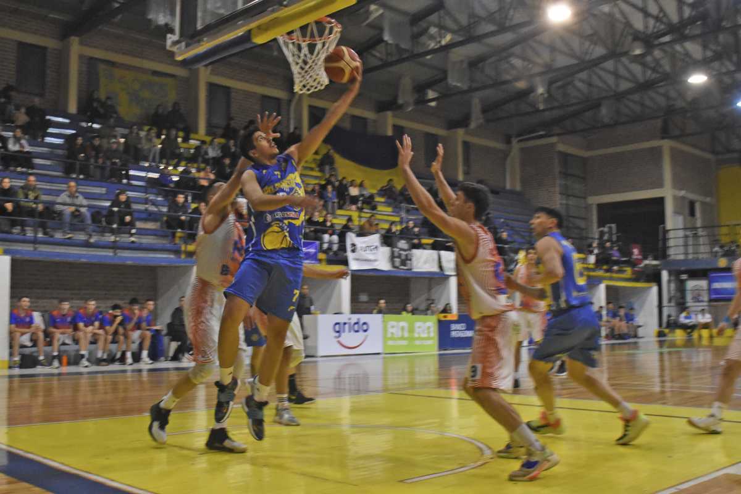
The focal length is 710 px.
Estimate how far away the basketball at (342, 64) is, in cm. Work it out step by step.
Opposite edges: (342, 45), (342, 83)
Actual span ≈ 27.5 cm
Span in the image = 83 - 45 = 38 px
Depth = focal length · actual span / span in the image = 710 · 27.5 / 38 = 513.8 cm
